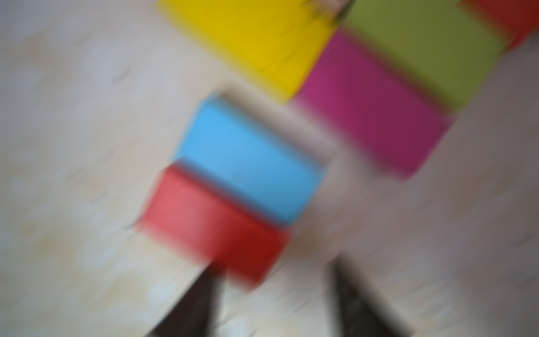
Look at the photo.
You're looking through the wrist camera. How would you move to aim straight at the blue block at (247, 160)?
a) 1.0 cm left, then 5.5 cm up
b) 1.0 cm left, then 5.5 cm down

a)

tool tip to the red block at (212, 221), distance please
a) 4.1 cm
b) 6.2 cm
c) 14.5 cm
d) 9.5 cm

a)

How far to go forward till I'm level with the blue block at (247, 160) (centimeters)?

0.8 cm.

